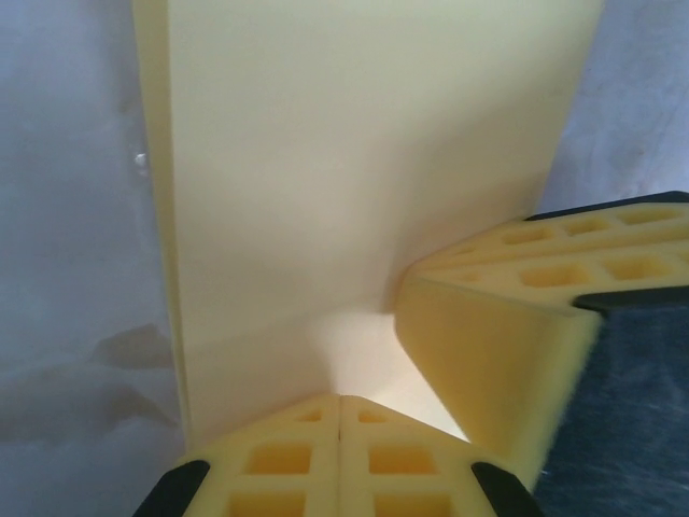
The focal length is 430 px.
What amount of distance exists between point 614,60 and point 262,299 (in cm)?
13.2

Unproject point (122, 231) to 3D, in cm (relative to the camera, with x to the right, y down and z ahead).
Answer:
(-3.2, -0.5, 6.3)

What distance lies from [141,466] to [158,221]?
0.044 metres

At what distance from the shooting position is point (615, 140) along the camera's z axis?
0.143m

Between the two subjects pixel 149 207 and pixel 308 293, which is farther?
pixel 308 293

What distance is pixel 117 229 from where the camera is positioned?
0.062 metres

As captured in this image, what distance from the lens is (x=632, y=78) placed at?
0.457 ft

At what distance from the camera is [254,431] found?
73 millimetres

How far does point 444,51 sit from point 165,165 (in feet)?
0.206

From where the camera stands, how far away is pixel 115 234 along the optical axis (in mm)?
62

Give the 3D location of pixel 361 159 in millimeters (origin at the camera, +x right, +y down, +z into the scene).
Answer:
(5, -20, 84)

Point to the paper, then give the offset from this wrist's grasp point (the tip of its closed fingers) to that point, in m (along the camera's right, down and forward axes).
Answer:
[355,162], offset (0.003, -0.054, -0.010)

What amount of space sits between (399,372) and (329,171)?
0.055 m

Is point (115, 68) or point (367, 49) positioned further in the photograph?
point (367, 49)

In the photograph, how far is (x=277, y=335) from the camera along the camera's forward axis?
0.083 m

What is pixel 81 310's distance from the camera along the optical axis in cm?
6.2

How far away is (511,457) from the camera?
0.208ft

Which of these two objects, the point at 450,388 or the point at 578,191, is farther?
the point at 578,191
